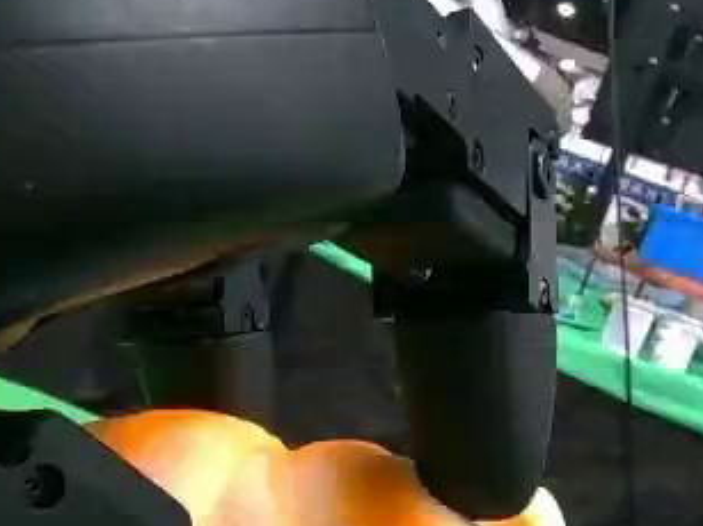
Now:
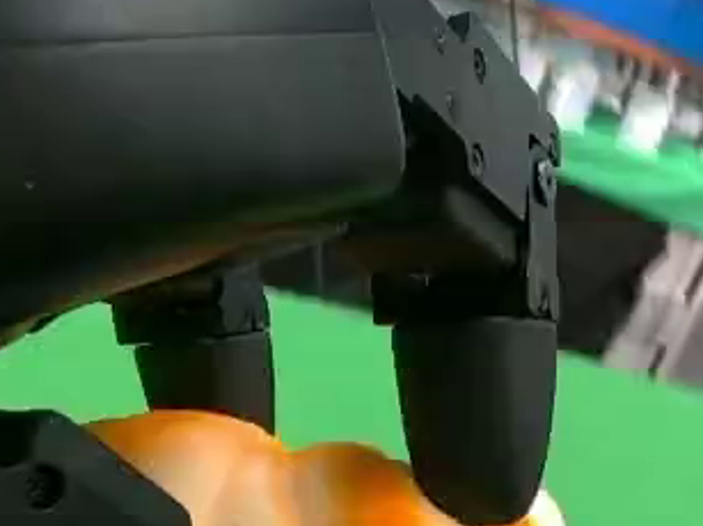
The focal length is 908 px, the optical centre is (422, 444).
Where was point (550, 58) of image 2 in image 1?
[654, 312]
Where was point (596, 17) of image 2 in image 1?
[694, 275]
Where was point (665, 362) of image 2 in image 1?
out of view
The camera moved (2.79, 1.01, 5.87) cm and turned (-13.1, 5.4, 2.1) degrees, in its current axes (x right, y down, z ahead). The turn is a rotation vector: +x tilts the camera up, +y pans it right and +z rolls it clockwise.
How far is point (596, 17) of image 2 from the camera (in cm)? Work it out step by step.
Match in image 1: (694, 275)
Lens distortion: too large to triangulate
Depth by eye ≈ 100.5 cm
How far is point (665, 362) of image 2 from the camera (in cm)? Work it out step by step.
Match in image 1: out of view, so can't triangulate
Depth by eye ≈ 106.6 cm
